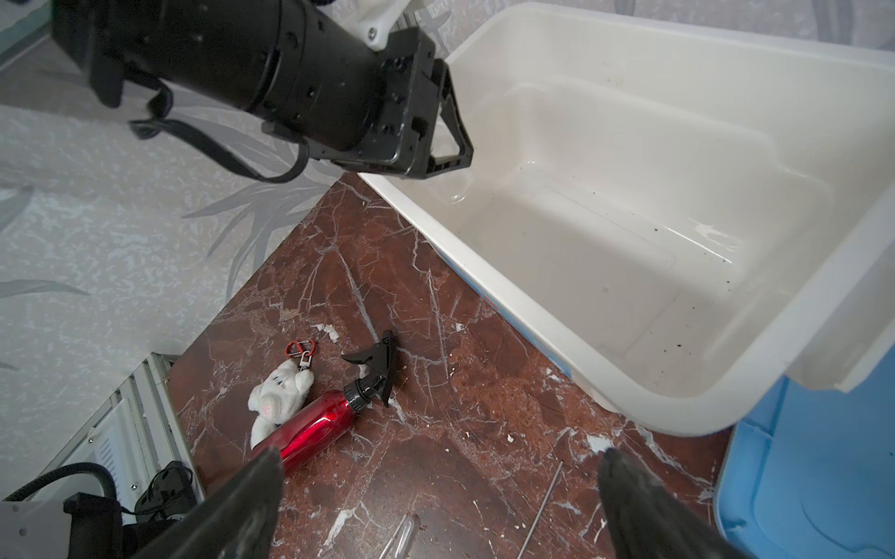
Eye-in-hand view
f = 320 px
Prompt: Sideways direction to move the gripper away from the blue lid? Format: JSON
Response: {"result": "left"}

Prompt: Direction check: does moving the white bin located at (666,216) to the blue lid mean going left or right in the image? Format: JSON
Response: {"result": "right"}

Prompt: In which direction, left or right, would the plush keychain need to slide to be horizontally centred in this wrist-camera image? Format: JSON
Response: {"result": "right"}

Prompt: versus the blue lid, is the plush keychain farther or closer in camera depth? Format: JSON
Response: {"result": "farther"}

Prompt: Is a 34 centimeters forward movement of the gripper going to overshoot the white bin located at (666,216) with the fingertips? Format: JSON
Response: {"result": true}

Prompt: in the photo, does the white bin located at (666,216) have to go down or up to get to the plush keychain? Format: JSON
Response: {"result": "down"}

